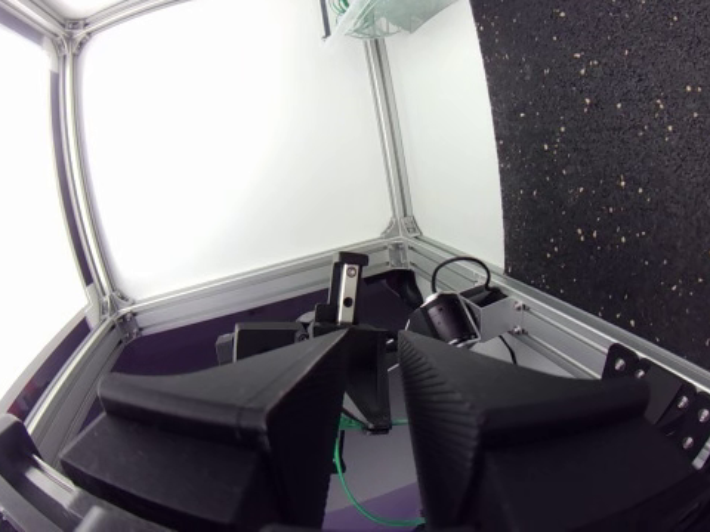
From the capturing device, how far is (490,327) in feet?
1.446

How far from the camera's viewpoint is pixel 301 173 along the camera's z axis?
2.399 feet

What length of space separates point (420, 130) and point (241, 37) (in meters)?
0.461

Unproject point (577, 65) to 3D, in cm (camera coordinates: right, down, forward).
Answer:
(22.3, -20.3, 24.0)

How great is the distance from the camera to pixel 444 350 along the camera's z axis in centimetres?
7.9

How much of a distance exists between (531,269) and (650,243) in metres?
0.196

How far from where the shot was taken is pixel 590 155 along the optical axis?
0.886 feet

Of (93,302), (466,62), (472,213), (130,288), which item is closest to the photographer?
(466,62)

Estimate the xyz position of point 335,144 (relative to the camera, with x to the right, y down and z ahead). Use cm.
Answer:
(-4.8, -27.7, 73.2)

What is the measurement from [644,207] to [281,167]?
675 millimetres

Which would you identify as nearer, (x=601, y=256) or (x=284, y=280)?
(x=601, y=256)

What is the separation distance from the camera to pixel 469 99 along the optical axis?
452 mm

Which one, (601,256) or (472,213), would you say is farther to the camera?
(472,213)

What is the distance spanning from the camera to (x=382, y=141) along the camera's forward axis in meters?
0.746

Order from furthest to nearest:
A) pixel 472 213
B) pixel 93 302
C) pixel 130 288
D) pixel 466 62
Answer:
pixel 130 288, pixel 93 302, pixel 472 213, pixel 466 62

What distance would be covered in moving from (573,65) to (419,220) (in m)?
0.536

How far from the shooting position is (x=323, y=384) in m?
0.073

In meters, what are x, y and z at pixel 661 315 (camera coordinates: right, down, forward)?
(0.297, 0.054, 0.224)

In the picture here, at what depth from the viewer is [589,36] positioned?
208 millimetres

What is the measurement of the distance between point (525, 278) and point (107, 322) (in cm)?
81.3

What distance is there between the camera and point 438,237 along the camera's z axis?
0.695m

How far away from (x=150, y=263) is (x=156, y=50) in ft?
1.625

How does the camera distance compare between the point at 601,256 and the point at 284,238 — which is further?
the point at 284,238
